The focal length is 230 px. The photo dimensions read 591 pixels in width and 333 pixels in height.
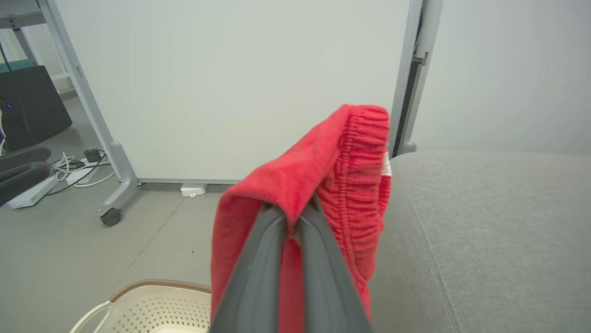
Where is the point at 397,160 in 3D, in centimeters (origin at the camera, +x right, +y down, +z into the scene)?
(21.2, -1.0, 45.4)

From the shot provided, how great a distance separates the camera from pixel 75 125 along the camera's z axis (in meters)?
1.741

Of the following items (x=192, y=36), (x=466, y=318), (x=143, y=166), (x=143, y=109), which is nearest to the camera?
(x=466, y=318)

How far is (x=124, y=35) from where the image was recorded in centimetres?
62.1

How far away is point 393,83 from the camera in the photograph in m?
0.625

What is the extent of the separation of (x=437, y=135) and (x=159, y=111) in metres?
0.898

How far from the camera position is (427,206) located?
31.7cm

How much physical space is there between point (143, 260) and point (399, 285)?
0.709m

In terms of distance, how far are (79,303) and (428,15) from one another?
1.148 meters

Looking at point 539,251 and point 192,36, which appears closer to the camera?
point 539,251

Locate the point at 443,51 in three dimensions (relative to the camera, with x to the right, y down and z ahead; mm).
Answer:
(391, -296, 567)

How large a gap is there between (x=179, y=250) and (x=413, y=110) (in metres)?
0.823

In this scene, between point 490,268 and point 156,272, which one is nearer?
point 490,268

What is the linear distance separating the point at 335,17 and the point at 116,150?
87.2 cm

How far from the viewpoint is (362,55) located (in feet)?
1.949

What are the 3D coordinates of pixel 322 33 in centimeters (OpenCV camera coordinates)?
(7.8, -33.9, 57.6)

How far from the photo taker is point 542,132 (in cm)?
65.0

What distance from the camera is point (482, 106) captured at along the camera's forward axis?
0.630 meters

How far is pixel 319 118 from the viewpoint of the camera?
0.698 metres

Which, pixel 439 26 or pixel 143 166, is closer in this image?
pixel 439 26

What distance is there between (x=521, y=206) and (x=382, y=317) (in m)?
0.235

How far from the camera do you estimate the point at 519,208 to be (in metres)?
0.272

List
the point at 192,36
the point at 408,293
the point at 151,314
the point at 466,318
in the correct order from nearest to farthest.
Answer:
the point at 466,318 < the point at 408,293 < the point at 151,314 < the point at 192,36
